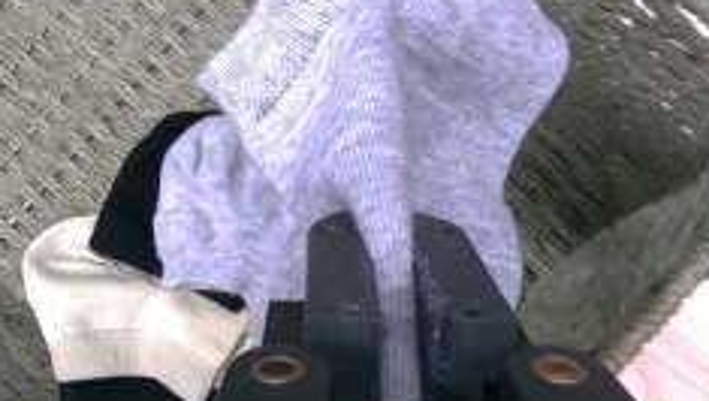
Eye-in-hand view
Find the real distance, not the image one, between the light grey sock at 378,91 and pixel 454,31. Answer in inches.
approx. 1.0 in
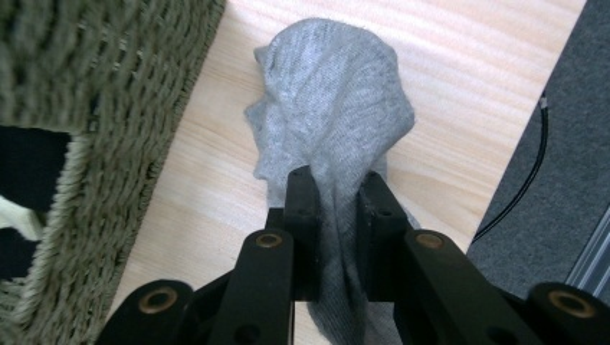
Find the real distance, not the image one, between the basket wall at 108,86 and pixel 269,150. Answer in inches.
approx. 2.6 in
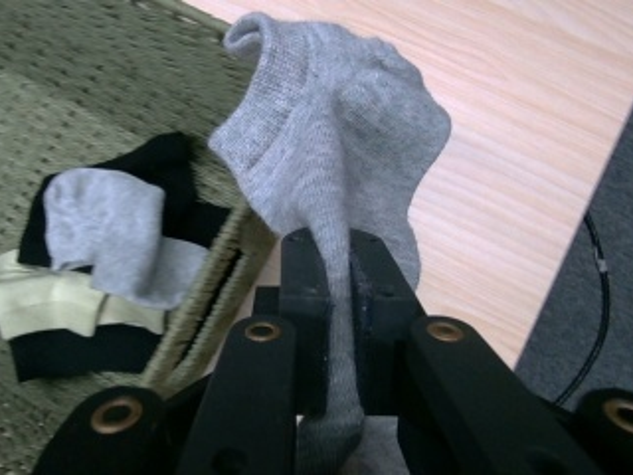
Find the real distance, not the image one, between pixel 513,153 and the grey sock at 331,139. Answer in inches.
approx. 9.6 in
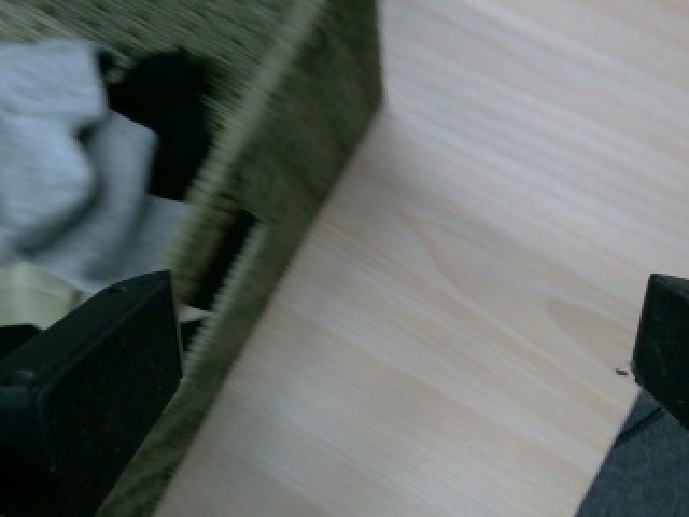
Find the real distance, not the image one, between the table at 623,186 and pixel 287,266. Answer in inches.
approx. 6.8 in
